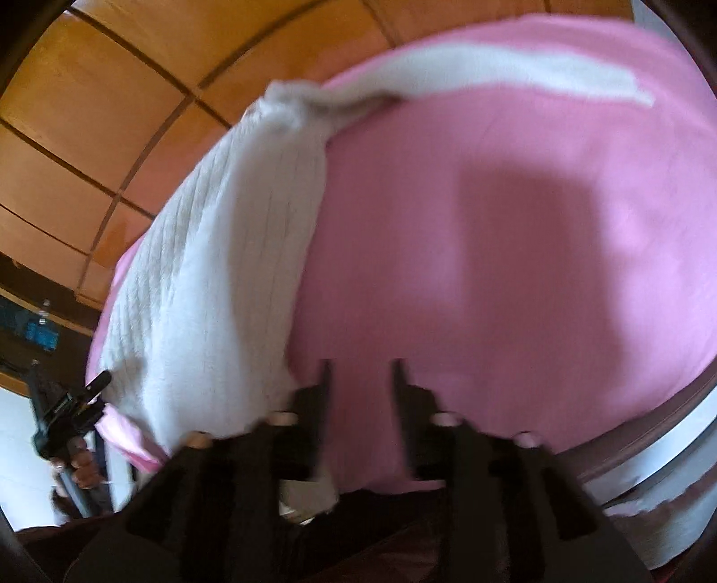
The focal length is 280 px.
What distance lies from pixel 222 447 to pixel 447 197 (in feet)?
0.714

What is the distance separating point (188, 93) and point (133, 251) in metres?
0.579

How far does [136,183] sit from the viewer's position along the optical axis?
54.2 cm

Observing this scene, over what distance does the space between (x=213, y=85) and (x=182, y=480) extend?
661 millimetres

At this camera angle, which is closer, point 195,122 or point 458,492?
point 458,492

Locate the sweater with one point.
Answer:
(215, 278)

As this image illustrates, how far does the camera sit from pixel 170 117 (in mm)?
420

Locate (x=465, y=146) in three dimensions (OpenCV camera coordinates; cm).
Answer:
(9.8, -13.9, 20.9)

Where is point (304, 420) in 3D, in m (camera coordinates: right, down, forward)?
(-0.017, 0.038, 0.080)

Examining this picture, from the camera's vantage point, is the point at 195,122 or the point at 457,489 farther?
the point at 195,122

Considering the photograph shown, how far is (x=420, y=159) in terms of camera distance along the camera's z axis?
22.7cm

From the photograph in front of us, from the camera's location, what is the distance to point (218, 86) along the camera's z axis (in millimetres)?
398

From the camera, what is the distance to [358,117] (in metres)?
0.275

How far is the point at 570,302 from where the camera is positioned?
0.456 ft

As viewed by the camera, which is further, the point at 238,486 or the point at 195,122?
the point at 195,122

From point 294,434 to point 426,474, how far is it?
1.68 inches

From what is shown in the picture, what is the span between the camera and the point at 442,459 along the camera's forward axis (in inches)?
2.76

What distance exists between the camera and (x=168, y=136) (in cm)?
46.4
